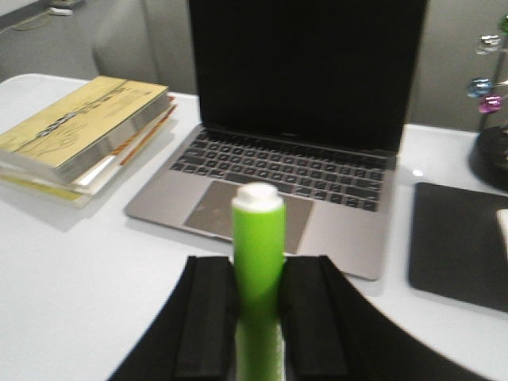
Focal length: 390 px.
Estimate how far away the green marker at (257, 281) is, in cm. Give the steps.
Real size ≈ 1.2 cm
Opposite edges: (236, 281), (279, 281)
Apparent size = 279 − 236 = 43 px
Distance from the camera = focal length × real size ÷ apparent size = 390 × 1.2 ÷ 43 = 10.9 cm
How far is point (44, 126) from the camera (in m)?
0.533
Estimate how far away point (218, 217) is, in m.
0.458
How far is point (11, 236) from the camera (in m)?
0.473
